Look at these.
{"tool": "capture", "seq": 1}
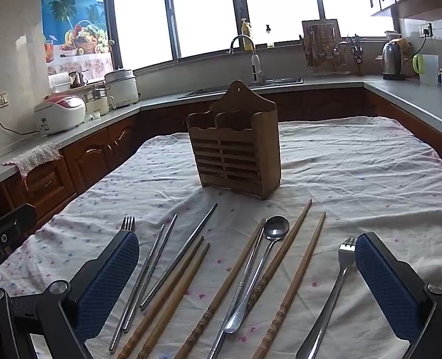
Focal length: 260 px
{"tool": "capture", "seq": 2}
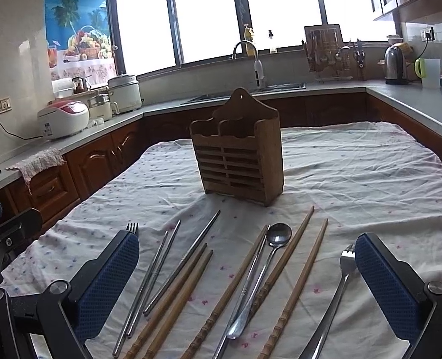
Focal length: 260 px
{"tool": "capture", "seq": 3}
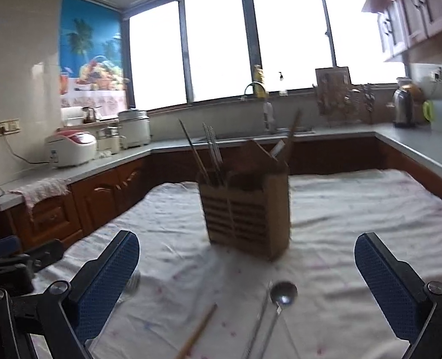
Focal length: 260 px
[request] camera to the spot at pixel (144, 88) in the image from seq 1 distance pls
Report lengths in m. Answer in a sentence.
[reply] The estimated depth of the spot at pixel (144, 88) in the image from seq 1 from the camera is 2.293 m.
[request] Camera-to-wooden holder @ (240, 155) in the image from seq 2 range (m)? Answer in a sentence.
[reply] Along the camera's viewing axis, the wooden holder @ (240, 155) in the image from seq 2 is 0.411 m out.
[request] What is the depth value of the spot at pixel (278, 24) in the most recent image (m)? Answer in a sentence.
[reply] The distance between the lens and the spot at pixel (278, 24) in the most recent image is 1.887 m.
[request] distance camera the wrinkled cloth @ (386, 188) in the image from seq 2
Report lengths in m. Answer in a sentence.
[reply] Along the camera's viewing axis, the wrinkled cloth @ (386, 188) in the image from seq 2 is 0.374 m out.
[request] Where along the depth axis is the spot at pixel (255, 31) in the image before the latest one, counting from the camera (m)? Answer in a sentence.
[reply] Looking through the camera, the spot at pixel (255, 31) in the image before the latest one is about 1.887 m away.
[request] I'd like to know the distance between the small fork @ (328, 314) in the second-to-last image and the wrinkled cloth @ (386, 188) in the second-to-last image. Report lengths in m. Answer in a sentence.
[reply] Taking depth into account, the small fork @ (328, 314) in the second-to-last image and the wrinkled cloth @ (386, 188) in the second-to-last image are 0.271 m apart.
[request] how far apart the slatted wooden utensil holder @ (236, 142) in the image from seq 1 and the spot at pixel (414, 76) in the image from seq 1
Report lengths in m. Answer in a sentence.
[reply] The 3D distance between the slatted wooden utensil holder @ (236, 142) in the image from seq 1 and the spot at pixel (414, 76) in the image from seq 1 comes to 1.613 m.
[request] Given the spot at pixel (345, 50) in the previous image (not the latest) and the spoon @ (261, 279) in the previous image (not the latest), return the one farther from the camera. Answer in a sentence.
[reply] Between the spot at pixel (345, 50) in the previous image (not the latest) and the spoon @ (261, 279) in the previous image (not the latest), the more distant from the lens is the spot at pixel (345, 50) in the previous image (not the latest).
